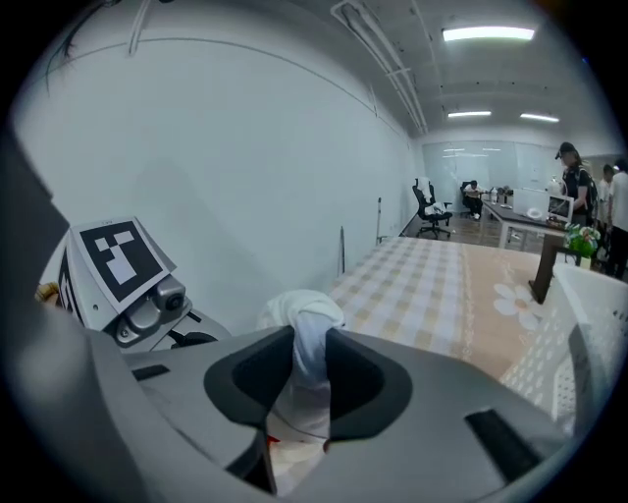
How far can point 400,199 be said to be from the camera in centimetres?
238.3

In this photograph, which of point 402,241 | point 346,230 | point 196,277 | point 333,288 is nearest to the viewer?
point 333,288

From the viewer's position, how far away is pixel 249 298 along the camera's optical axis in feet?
2.390

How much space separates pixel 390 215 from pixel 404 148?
1894mm

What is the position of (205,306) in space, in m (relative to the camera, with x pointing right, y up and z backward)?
(-0.497, -0.262, -0.568)

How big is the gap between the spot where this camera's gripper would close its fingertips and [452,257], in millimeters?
621

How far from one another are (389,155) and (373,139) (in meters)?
0.565

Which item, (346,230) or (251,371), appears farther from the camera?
(346,230)

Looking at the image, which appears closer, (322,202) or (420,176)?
(322,202)

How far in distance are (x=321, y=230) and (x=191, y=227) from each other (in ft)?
2.514

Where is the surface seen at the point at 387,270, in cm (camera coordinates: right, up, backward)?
(24.9, -7.5, -47.4)

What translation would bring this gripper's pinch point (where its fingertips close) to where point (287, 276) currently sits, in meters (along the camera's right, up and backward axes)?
(-0.157, -0.115, -0.777)

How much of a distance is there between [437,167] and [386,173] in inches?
129.85

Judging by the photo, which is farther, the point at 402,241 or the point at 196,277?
the point at 402,241

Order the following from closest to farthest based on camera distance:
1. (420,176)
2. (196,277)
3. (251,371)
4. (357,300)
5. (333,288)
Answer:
(251,371), (357,300), (333,288), (196,277), (420,176)

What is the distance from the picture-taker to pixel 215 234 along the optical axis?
22.49 inches

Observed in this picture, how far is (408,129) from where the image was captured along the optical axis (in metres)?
2.895

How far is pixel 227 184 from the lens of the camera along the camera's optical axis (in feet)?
1.853

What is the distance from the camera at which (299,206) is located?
2.870 feet

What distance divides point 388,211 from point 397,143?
148.4cm

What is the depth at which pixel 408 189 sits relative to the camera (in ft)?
9.110

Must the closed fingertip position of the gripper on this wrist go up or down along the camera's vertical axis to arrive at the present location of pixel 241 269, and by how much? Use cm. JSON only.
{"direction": "down", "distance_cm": 4.9}

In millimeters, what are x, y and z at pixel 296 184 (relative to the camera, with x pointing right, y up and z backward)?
(-102, 381, -835)

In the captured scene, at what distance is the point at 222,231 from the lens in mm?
590

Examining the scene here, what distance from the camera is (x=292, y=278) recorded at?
3.004 feet

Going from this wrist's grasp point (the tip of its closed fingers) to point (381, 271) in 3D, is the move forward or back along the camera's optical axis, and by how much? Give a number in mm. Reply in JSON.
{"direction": "forward", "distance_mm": 368}

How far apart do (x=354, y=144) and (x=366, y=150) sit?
0.246 m
